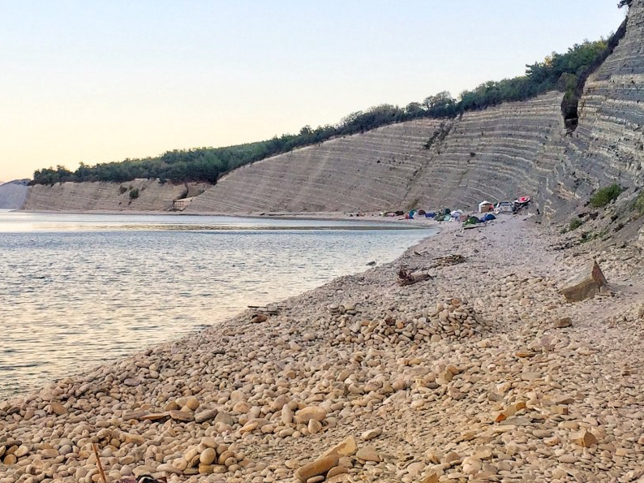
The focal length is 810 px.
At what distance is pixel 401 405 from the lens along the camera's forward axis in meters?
7.99

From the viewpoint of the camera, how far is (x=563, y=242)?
22290 mm

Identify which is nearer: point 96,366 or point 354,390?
point 354,390

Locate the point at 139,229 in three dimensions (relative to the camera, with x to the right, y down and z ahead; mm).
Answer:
(-15192, -1053, 67811)

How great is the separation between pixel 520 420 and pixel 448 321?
4.80 metres

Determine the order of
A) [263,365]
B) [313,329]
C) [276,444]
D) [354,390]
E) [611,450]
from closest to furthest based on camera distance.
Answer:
[611,450] → [276,444] → [354,390] → [263,365] → [313,329]

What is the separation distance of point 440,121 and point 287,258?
42.5 m

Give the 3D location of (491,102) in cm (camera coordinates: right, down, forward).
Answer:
(1377, -1126, 6533)

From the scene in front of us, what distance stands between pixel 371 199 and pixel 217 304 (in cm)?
5949

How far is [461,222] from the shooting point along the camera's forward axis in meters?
54.8

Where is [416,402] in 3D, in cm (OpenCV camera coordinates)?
(91, 154, 794)

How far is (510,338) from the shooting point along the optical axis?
10.2m

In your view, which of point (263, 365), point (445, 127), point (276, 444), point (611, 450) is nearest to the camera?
point (611, 450)

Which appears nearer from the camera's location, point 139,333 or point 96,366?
point 96,366

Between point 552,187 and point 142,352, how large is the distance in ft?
91.1

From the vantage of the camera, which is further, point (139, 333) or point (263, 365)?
point (139, 333)

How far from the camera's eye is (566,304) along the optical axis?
12180 millimetres

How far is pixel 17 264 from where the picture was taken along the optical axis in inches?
1326

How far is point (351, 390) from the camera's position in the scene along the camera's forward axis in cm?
880

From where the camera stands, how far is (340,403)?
8.33 meters

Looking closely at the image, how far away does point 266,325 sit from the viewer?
1385cm

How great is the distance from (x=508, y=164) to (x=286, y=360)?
169 ft

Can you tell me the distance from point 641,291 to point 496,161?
51.7m
